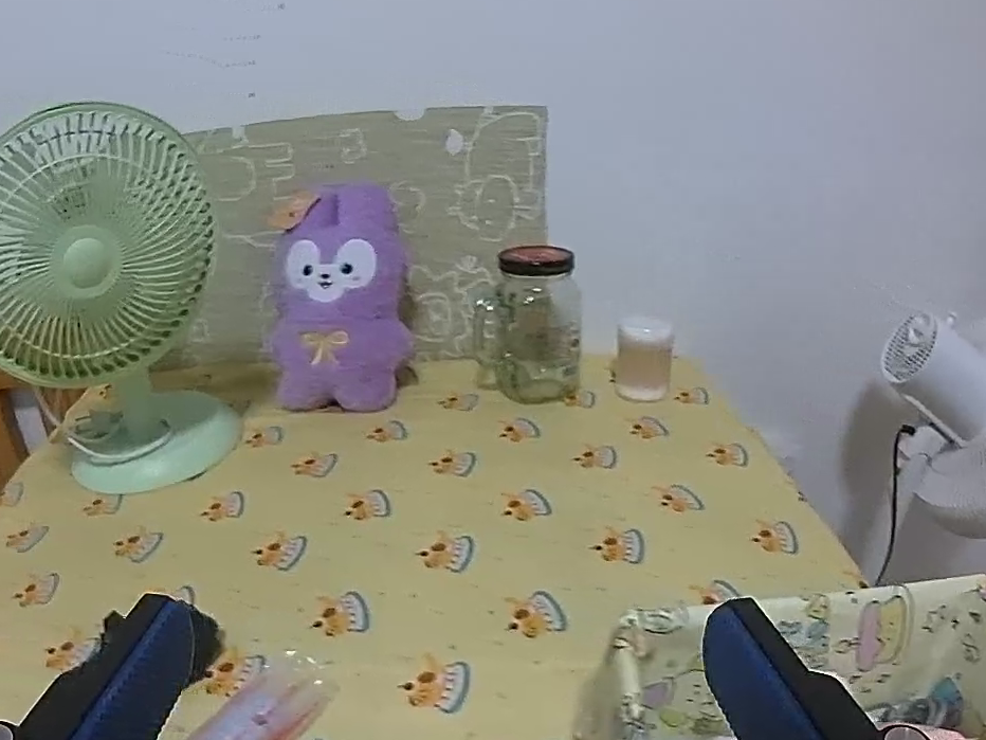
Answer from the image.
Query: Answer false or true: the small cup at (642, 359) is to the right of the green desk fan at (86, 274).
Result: true
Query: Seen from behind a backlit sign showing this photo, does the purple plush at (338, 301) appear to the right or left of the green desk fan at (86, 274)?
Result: left
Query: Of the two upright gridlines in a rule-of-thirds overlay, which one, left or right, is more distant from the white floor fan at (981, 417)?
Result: left
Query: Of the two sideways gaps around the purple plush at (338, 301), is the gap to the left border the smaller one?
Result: yes
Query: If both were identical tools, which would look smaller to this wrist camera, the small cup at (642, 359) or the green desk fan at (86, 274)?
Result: the small cup
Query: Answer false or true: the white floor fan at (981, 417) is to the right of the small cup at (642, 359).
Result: true
